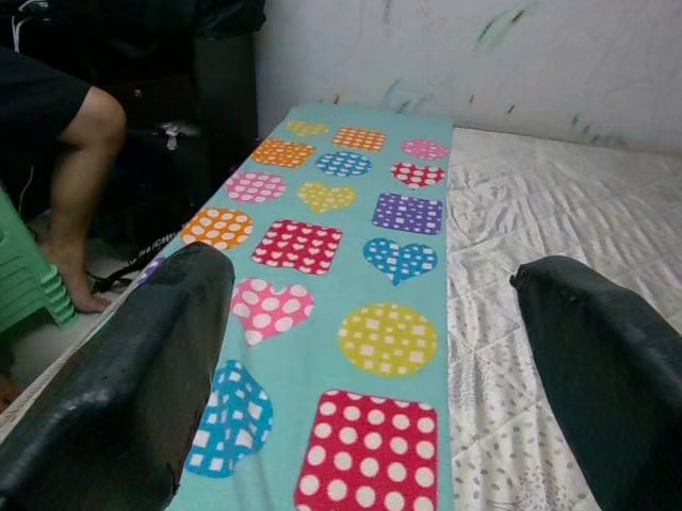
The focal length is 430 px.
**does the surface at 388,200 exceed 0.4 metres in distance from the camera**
Yes.

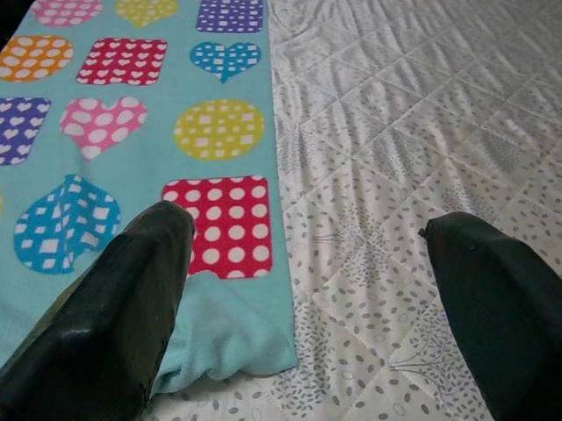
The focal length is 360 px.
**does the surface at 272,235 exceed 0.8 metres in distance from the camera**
No.

